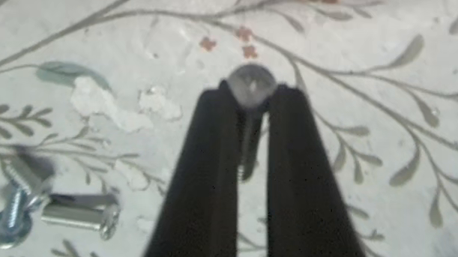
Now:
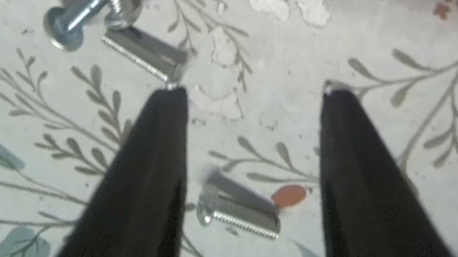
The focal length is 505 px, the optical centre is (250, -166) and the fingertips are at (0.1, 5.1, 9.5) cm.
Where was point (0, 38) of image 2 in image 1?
out of view
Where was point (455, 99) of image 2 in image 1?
[321, 116]
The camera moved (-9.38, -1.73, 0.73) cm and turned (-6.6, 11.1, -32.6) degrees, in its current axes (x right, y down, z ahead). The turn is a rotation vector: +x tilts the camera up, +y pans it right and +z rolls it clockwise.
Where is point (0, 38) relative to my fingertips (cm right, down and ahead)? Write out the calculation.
Same point in image 1: out of view, so can't triangulate
Estimated depth ≈ 14.3 cm
Right of the camera ≈ -7.1 cm
Down from the camera ≈ 5.4 cm
Offset = (right, down, depth) − fingertips = (-7.1, 5.4, 14.3) − (0.1, 5.1, 9.5) = (-7.2, 0.3, 4.8) cm
Between the fingers? no
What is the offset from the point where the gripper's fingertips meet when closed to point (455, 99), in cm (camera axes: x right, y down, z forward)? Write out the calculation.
Same point in image 1: (321, 116)
Lens distortion: small
Corrected for the turn = (321, 116) rotated by (6.6, -11.1, 32.6) degrees = (85, 19)
Shift in x = 85 − 455 = -370 px
Pixels from centre = 85 − 250 = -165 px
Depth = (focal length × move right − pixels from centre × move ahead) / shift = (505 × (-9.38) − (-165) × 0.73) / (-370) = (-4736.9 − (-120.45)) / (-370) = -4616.45 / (-370) = 12.5 cm
Right of the camera ≈ 5.1 cm
Down from the camera ≈ 6.1 cm
Offset = (right, down, depth) − fingertips = (5.1, 6.1, 12.5) − (0.1, 5.1, 9.5) = (5.0, 1.0, 3.0) cm
Between the fingers? no
